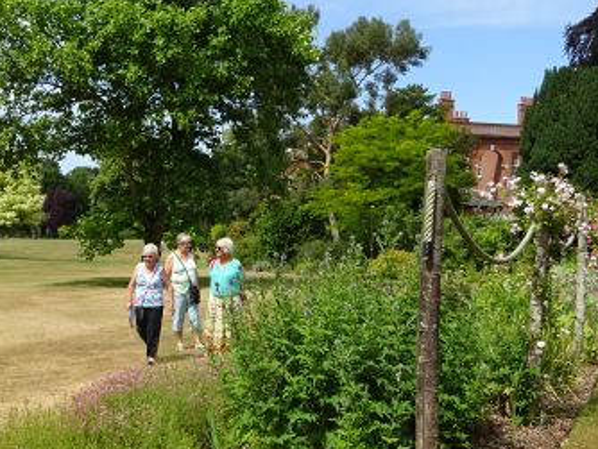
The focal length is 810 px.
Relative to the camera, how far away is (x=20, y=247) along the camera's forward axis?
65.3 metres

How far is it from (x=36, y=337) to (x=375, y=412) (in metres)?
10.1

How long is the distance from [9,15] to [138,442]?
21607 mm

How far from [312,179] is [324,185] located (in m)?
12.0

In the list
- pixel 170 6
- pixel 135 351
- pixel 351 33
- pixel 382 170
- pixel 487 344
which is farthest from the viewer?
pixel 351 33

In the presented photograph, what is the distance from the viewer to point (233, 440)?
5.38 metres

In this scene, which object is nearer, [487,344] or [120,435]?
[120,435]

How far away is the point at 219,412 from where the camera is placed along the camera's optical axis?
5894 mm

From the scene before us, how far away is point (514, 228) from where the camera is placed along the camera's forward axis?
1031cm

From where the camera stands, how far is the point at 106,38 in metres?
24.3

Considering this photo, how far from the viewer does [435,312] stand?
469 centimetres

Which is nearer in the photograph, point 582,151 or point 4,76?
point 4,76

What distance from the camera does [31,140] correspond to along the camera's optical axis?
2589cm

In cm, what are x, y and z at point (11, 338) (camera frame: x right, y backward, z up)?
(-493, -1354, -196)

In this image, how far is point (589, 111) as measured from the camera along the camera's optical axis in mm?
34273

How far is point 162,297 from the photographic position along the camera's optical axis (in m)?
10.7

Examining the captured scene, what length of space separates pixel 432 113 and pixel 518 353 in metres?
45.6

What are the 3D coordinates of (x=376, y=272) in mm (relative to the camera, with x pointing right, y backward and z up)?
(677, -7183, -427)

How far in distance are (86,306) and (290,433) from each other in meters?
15.5

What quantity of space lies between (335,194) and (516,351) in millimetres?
26021

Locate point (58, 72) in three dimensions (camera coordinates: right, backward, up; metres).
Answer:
(-7.52, -25.27, 4.74)

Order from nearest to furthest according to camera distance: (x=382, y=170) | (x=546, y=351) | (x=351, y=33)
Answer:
(x=546, y=351)
(x=382, y=170)
(x=351, y=33)

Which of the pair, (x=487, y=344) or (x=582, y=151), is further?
(x=582, y=151)
